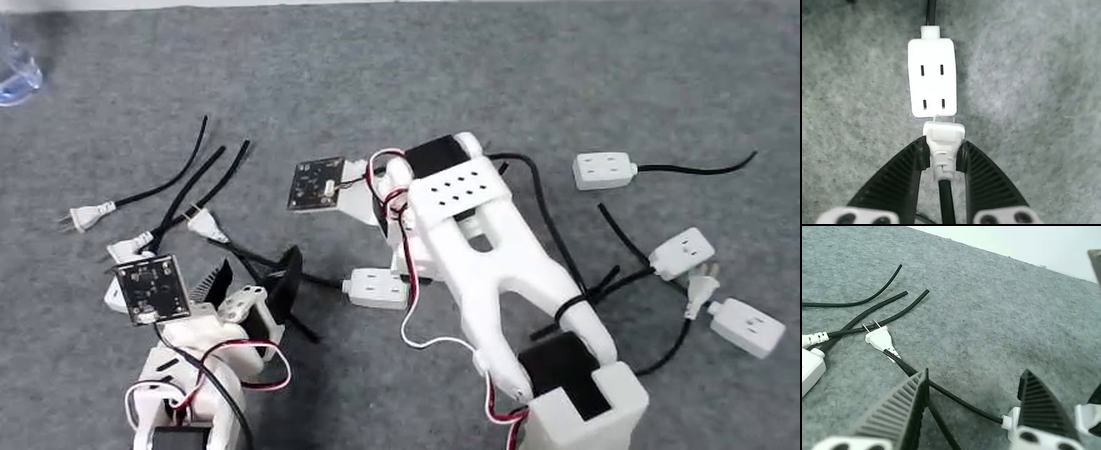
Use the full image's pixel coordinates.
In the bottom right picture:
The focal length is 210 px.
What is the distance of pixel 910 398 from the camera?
0.10 meters

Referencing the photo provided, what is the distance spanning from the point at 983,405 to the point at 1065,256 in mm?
307

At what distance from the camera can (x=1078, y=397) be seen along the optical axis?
215 millimetres

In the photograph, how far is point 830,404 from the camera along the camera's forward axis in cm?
15.2

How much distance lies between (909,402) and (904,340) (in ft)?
0.36

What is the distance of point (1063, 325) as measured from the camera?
0.27 meters

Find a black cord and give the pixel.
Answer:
(951, 396)

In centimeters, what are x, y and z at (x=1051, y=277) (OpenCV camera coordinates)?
(16.2, -9.8, 33.9)

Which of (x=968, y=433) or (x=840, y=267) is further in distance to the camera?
(x=840, y=267)

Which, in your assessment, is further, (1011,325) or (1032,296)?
(1032,296)

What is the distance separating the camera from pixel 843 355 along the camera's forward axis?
175 millimetres

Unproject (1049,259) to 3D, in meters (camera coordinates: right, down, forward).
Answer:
(0.168, -0.135, 0.360)

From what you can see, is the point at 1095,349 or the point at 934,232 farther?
the point at 934,232

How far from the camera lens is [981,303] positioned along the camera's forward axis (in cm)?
25.8

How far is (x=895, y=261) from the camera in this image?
26.0 cm

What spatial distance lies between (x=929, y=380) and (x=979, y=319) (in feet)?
0.32

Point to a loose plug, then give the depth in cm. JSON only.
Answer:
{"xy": [877, 337], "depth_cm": 18.6}

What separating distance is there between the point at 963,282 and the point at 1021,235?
0.15 m

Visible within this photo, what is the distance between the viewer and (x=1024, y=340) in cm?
24.0
